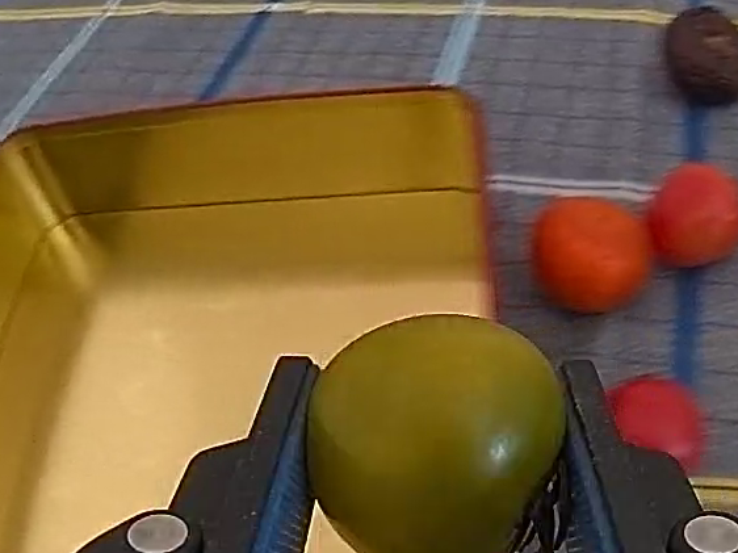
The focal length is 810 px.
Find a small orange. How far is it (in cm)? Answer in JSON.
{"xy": [591, 255], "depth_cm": 22.8}
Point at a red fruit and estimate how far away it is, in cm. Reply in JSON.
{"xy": [700, 208], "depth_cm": 23.7}
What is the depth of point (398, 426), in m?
0.097
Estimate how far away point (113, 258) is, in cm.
27.9
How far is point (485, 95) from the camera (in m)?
0.326
